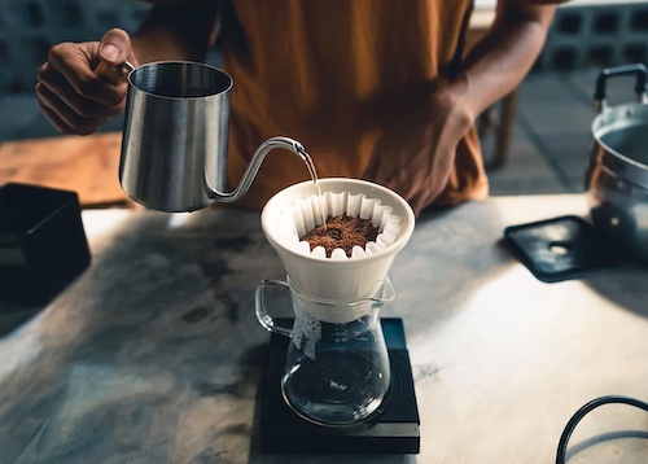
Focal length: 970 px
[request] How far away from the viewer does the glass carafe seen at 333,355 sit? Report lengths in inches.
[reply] 31.3 in
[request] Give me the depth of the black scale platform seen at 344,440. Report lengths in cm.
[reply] 75.4 cm
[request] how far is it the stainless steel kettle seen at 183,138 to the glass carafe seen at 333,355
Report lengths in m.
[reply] 0.215 m
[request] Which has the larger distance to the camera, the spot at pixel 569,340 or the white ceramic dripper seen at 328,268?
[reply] The spot at pixel 569,340
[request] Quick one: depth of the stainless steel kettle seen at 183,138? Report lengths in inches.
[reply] 30.5 in
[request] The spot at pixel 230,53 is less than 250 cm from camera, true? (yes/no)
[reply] Yes
